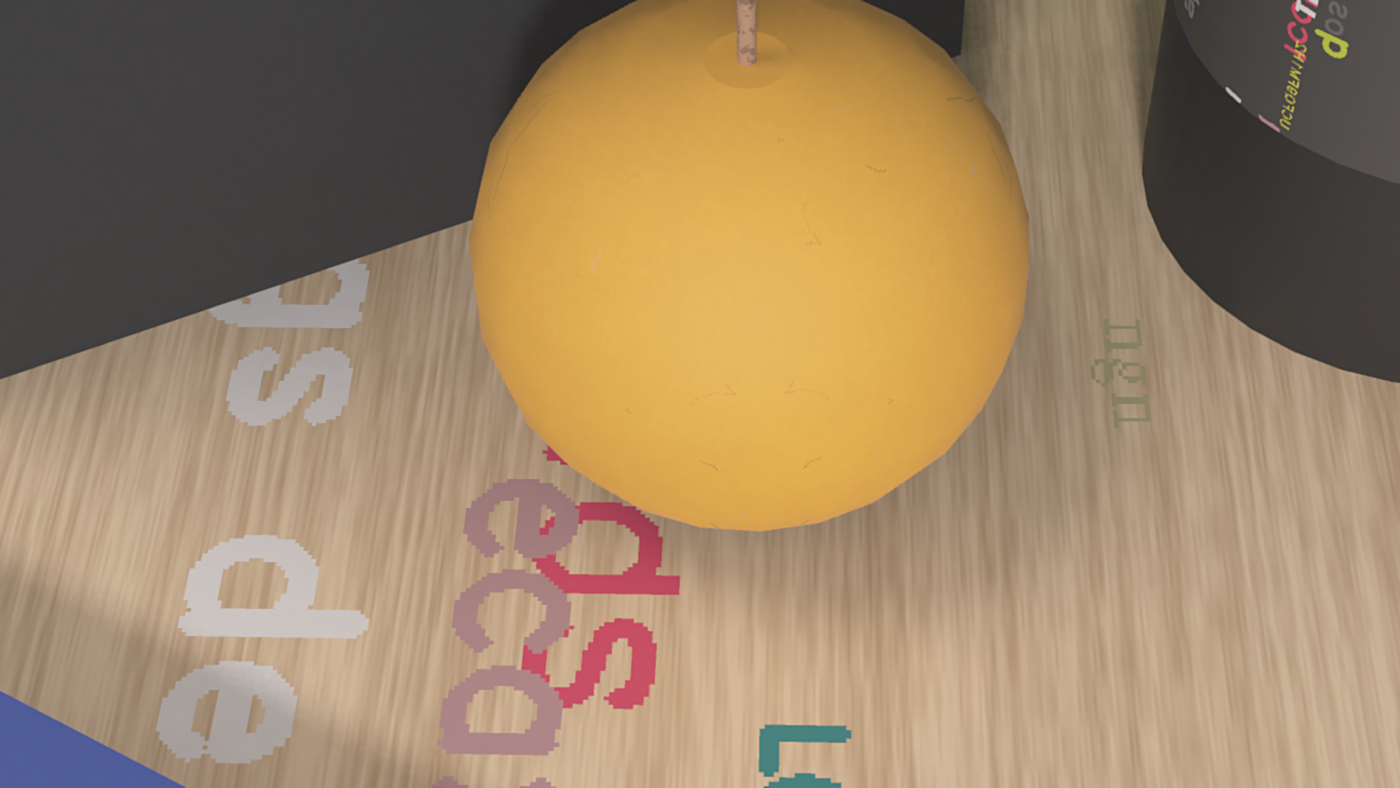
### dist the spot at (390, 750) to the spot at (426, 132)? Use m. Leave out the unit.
0.102

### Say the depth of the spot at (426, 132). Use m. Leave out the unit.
0.383

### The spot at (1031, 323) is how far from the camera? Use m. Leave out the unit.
0.383

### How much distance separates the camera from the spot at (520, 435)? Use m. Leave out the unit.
0.371

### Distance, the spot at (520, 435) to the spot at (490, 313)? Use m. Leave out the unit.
0.044

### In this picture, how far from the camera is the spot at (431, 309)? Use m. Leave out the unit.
0.388

